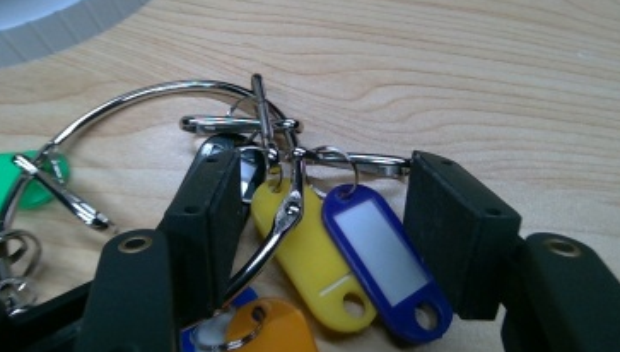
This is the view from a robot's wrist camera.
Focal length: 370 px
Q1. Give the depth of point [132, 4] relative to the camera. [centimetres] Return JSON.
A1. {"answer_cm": 14.5}

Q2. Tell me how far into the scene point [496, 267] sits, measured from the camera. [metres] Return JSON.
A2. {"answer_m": 0.072}

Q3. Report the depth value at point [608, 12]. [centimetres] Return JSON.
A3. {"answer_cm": 15.2}

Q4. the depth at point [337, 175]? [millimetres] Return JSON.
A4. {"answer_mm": 119}

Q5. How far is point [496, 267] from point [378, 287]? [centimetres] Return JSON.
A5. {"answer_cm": 3.4}

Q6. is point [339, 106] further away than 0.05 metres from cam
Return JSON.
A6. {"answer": true}

